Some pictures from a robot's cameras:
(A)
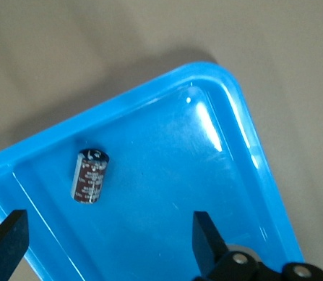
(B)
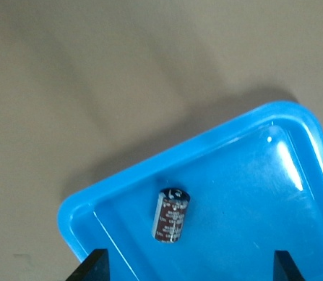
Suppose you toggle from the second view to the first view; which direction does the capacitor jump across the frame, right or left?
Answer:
Left
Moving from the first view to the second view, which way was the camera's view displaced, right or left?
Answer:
Left
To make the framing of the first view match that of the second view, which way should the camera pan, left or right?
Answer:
Left
